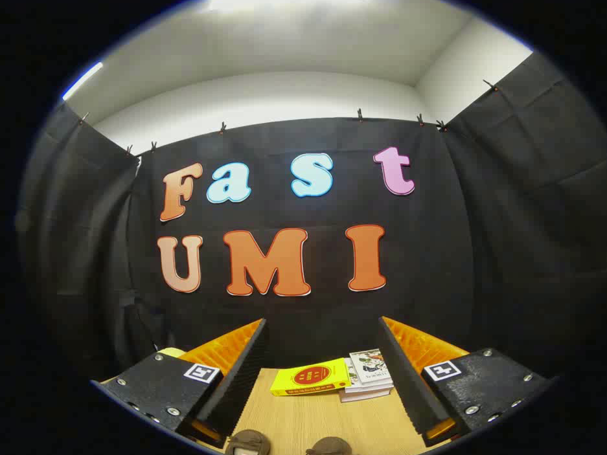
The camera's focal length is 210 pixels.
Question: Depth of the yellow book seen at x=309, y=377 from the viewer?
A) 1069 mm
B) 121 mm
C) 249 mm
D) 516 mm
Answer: D

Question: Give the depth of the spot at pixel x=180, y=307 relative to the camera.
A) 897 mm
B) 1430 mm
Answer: A

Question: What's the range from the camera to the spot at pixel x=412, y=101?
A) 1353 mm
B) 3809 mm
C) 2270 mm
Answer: A

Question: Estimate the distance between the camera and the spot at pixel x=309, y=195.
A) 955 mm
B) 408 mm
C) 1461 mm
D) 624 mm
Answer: A

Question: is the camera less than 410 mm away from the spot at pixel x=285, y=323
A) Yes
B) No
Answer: B

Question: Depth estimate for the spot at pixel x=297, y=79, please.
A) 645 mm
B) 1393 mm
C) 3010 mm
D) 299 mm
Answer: B

